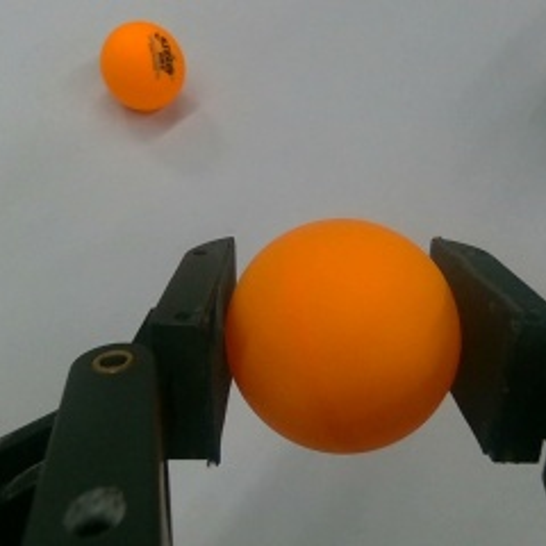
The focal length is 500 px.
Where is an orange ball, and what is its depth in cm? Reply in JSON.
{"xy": [344, 319], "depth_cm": 7.7}
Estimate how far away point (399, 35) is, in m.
0.311
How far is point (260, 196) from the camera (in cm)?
24.4
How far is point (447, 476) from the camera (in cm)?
20.2
